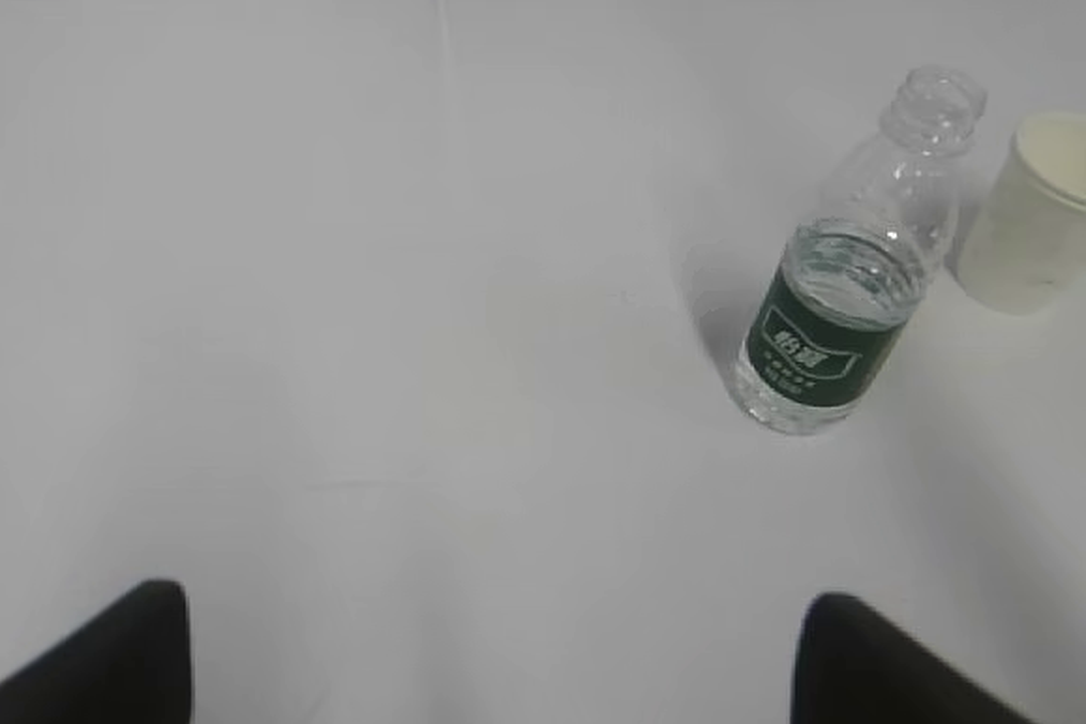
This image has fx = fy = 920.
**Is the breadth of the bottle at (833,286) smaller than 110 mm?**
yes

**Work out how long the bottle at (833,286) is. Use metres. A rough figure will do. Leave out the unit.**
0.16

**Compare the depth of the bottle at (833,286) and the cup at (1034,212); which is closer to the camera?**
bottle

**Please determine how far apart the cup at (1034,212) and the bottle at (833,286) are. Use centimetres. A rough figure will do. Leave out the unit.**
16

